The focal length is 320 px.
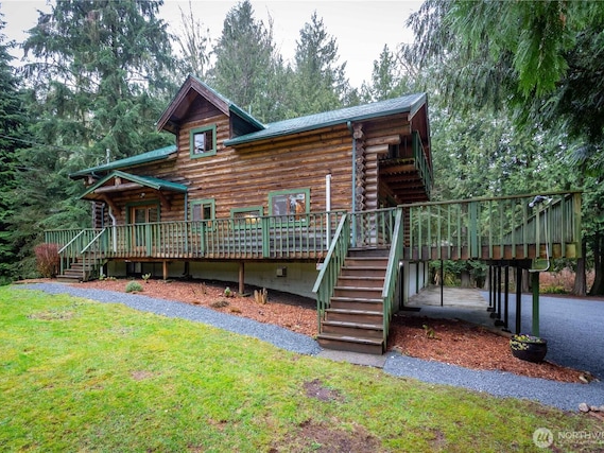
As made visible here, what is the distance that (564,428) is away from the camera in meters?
3.60

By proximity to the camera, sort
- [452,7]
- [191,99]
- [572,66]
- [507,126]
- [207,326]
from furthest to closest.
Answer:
[507,126] → [191,99] → [207,326] → [572,66] → [452,7]

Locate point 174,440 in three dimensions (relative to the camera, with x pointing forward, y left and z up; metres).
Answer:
(3.13, 1.29, -2.16)

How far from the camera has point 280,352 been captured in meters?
5.56

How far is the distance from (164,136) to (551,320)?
22444 mm

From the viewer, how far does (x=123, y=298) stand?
8771 mm

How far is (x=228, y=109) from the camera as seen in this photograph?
11.6 m

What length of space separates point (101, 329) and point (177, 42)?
78.6ft

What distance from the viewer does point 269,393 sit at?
4.09 meters

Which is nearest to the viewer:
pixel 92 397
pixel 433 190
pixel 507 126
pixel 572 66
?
pixel 92 397

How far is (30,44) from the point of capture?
1851cm

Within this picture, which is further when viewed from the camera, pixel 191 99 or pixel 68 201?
pixel 68 201

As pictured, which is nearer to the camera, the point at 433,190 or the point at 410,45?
the point at 410,45

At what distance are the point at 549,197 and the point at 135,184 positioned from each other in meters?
12.8

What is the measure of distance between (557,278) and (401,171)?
17798 mm

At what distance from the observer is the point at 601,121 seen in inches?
198

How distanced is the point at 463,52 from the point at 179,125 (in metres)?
10.5

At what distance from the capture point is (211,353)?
5248mm

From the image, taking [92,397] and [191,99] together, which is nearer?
[92,397]

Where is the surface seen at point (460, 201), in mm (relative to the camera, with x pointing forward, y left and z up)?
(6660, -3262, 527)

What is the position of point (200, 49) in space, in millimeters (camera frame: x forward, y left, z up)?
(24609, 8076, 13983)

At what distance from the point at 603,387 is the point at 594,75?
184 inches

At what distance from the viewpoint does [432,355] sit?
5.76 meters
